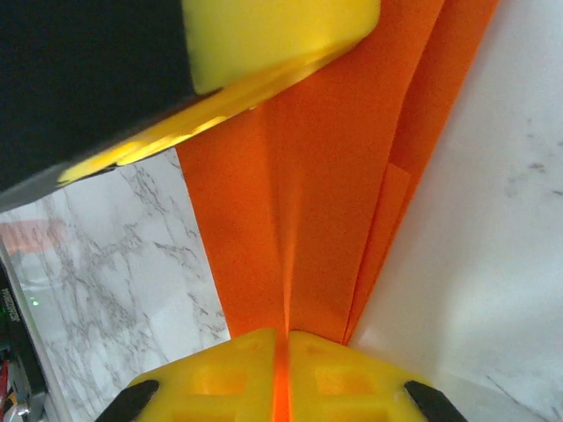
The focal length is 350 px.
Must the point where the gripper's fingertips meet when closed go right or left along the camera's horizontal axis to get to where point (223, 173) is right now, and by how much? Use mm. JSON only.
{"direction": "left", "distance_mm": 18}

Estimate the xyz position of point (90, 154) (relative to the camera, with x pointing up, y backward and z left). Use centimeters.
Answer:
(0.7, -4.3, 2.4)

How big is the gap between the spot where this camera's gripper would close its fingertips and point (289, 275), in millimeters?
20

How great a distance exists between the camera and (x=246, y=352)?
0.250 ft

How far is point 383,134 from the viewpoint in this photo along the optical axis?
2.80 inches

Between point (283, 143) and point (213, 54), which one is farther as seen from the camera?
point (283, 143)

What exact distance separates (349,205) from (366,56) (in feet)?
0.101

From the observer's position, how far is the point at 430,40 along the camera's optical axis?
64 mm

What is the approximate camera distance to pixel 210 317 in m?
0.123

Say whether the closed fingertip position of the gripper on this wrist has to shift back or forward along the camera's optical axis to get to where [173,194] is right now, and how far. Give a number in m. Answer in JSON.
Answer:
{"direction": "forward", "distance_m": 0.038}

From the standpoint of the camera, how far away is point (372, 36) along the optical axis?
0.067m

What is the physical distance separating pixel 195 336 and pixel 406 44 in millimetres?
116

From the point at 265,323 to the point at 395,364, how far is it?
3.8cm

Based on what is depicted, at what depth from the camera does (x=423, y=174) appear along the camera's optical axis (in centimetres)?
6.9

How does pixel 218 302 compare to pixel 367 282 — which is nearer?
pixel 367 282

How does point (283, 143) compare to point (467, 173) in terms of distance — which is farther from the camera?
point (283, 143)

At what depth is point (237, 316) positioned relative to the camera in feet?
0.351

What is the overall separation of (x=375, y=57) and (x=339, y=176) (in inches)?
0.99

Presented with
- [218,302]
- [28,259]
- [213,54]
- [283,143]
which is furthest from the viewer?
[28,259]

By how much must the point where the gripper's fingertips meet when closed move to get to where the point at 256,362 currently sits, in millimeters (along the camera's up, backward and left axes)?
(5, 22, 6)

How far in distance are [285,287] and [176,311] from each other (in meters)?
0.065

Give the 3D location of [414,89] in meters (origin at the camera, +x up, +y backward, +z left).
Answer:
(0.024, -0.067, -0.026)

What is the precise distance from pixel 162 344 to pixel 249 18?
0.464 ft

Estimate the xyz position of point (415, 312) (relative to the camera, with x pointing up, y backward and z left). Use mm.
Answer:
(-21, -73, -28)

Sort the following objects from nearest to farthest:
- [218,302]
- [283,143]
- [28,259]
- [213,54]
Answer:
[213,54] → [283,143] → [218,302] → [28,259]

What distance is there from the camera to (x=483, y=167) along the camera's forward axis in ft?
0.204

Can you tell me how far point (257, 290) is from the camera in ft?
0.332
